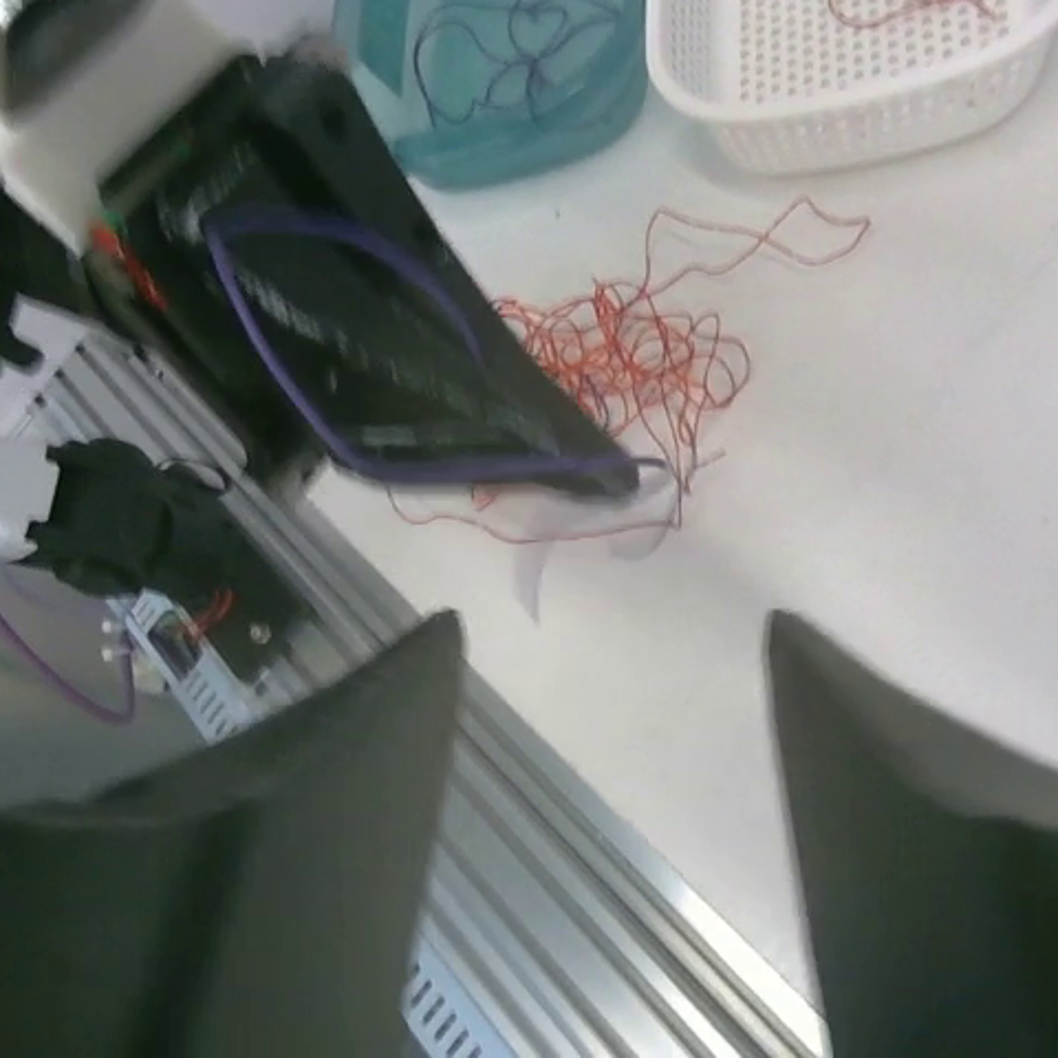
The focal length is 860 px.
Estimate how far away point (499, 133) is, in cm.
63.8
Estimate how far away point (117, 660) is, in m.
0.633
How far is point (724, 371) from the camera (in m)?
0.521
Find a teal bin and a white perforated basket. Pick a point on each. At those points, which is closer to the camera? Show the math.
Teal bin: at (488, 93), depth ≈ 66.5 cm
White perforated basket: at (913, 82), depth ≈ 43.6 cm
Compare the depths: 43.6 < 66.5
Closer: white perforated basket
